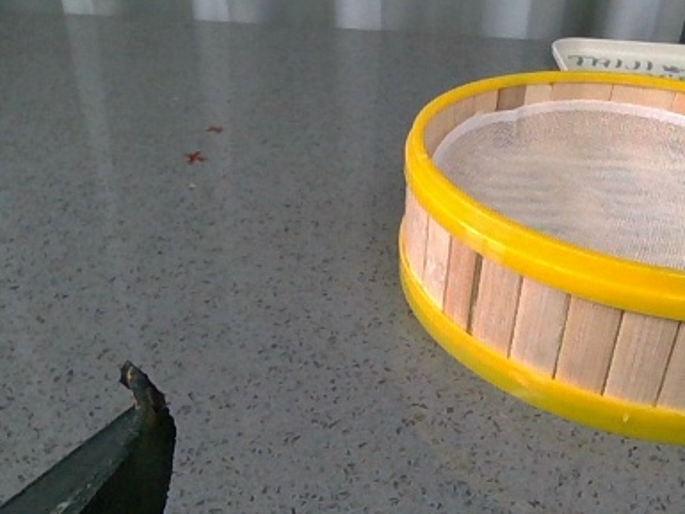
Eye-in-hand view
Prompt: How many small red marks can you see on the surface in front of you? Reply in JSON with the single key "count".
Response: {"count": 2}

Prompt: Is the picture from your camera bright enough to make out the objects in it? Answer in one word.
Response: Yes

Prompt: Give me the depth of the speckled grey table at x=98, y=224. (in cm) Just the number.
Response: 37.9

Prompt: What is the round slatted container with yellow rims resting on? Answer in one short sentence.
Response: It is resting on a speckled grey surface.

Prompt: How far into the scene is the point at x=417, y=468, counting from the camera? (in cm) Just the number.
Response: 23.4

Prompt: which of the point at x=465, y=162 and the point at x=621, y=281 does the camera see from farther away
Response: point at x=465, y=162

